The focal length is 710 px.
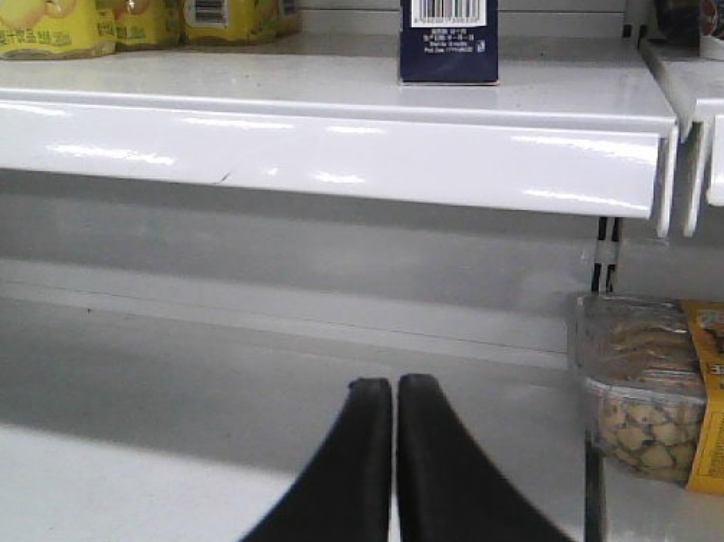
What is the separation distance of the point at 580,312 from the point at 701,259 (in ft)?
0.355

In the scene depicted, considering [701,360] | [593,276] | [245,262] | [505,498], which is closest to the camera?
[505,498]

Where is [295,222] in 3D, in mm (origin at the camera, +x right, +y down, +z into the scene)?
(-63, -47, 675)

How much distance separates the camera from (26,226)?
2.572 feet

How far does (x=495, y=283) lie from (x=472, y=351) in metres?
0.073

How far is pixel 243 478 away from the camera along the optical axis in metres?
0.527

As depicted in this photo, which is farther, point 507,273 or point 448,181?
point 507,273

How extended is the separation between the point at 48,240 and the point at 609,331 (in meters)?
0.586

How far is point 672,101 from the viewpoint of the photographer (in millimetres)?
267

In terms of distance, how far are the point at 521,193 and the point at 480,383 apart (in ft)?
1.364

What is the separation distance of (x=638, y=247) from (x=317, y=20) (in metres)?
0.327

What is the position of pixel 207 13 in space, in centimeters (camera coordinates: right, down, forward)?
(-10.4, -17.5, 48.2)

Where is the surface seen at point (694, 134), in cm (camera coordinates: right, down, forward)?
(10.7, -4.4, 22.4)

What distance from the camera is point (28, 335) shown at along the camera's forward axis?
0.744 metres

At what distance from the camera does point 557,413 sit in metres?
0.590

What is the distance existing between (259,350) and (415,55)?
0.454m

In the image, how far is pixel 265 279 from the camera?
71.1 cm

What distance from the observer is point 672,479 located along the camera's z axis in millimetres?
495

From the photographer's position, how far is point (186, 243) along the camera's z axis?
0.725 m

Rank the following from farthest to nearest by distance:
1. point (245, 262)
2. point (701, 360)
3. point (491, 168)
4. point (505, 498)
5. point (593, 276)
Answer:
1. point (245, 262)
2. point (593, 276)
3. point (701, 360)
4. point (491, 168)
5. point (505, 498)

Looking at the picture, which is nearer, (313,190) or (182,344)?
(313,190)

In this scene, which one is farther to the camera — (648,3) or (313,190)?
(648,3)

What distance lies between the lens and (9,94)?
0.301 metres
